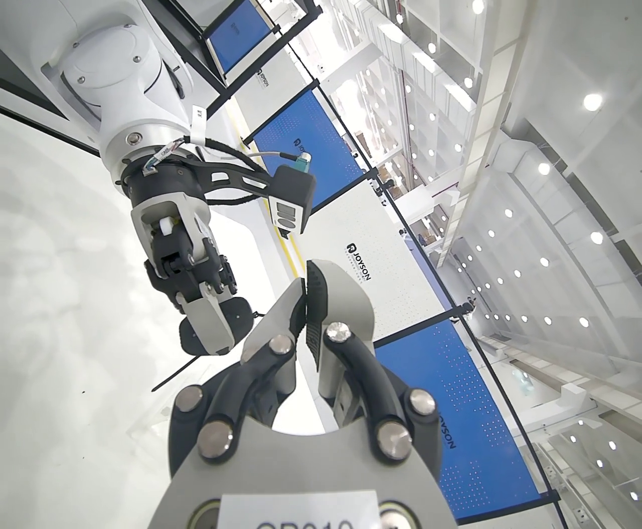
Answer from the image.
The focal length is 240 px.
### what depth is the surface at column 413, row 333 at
Its depth is about 64.1 in.

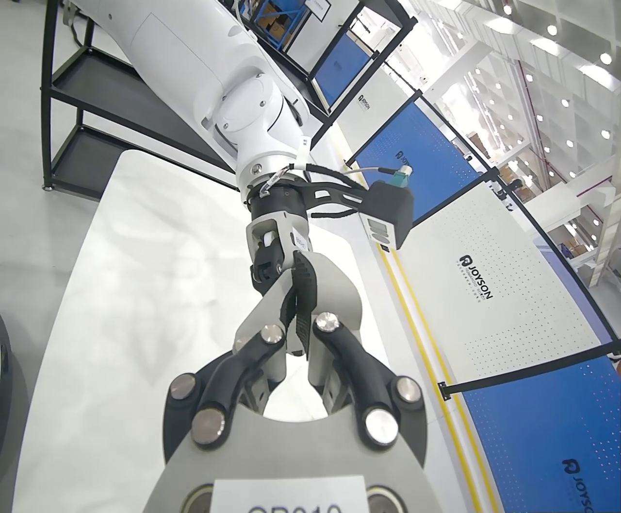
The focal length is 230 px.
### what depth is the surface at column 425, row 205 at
Its depth is about 67.8 in.

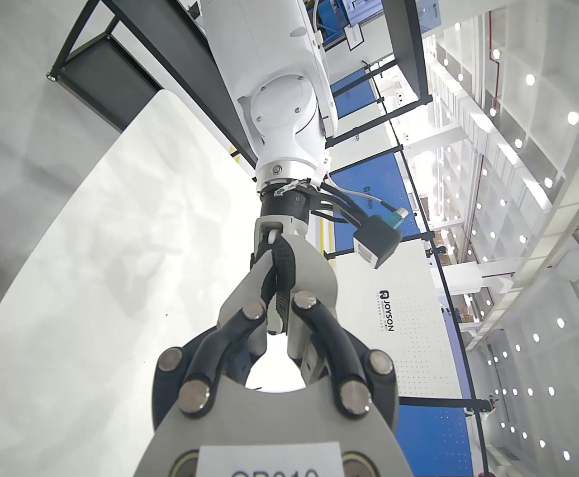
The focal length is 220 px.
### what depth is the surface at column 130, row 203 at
Its depth is about 11.2 in.

